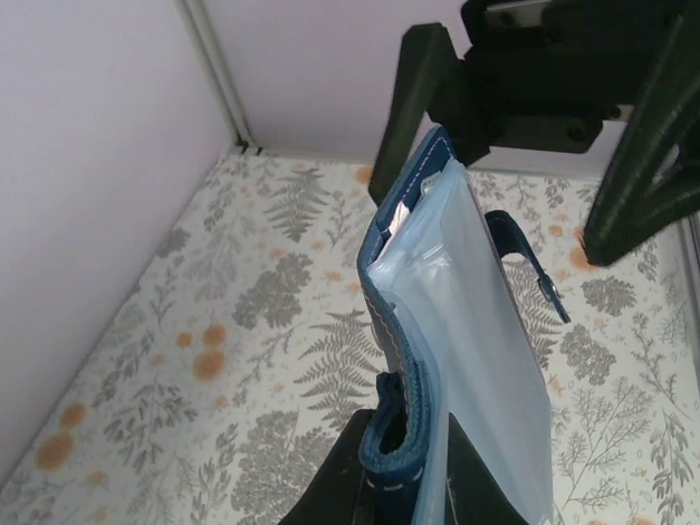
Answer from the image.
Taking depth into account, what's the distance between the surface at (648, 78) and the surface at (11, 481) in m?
0.670
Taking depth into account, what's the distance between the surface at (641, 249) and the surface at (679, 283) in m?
0.063
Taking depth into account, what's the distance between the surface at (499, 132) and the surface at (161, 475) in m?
0.488
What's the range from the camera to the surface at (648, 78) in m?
0.123
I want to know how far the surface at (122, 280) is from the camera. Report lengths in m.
0.678
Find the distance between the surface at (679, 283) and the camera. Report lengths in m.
0.548
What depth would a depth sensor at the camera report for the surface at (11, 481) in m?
0.544
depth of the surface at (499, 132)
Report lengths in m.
0.222
